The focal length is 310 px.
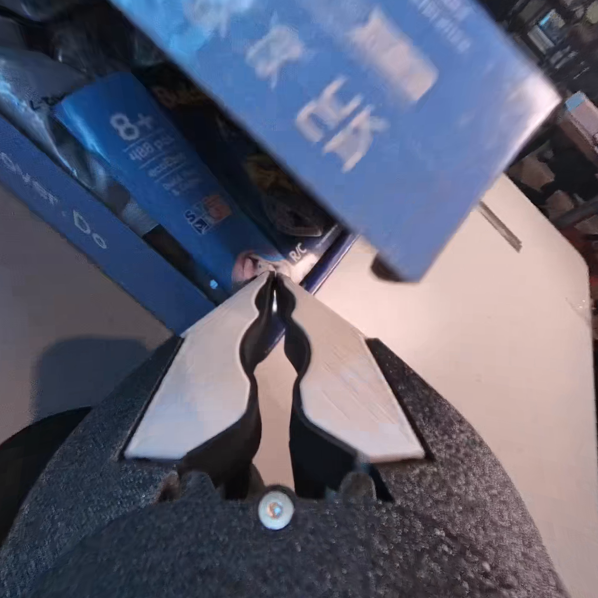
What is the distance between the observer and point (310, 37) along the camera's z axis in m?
0.09

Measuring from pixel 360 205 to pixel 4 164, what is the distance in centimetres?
16.5

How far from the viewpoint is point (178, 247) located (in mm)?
137

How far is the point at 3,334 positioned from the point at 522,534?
0.19 metres

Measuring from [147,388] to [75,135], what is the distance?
11.9 cm

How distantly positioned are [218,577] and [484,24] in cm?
14.6

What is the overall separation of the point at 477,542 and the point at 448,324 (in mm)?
273

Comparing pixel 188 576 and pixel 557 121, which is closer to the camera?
pixel 188 576

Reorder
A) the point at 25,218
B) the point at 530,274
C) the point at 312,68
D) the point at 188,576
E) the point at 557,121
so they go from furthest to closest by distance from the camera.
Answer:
the point at 557,121 → the point at 530,274 → the point at 25,218 → the point at 312,68 → the point at 188,576

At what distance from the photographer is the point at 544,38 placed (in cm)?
318.4

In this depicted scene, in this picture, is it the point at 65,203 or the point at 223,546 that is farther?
the point at 65,203

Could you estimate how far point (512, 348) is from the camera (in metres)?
0.34

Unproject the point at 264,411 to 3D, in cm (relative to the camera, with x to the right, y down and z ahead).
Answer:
(-2.1, 6.5, 17.8)

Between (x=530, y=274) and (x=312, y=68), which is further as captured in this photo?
(x=530, y=274)

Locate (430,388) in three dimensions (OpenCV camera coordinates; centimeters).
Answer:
(3.2, 2.3, 8.1)

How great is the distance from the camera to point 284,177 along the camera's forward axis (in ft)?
0.61

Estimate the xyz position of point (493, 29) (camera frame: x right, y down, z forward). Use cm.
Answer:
(5.6, -7.9, 9.8)

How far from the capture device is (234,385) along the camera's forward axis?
0.08 meters

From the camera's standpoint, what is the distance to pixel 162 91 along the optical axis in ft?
0.50

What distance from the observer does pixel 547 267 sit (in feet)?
1.56

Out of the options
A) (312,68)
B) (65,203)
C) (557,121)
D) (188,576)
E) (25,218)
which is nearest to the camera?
(188,576)

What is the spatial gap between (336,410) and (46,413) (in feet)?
0.44

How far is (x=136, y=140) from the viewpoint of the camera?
5.33 inches
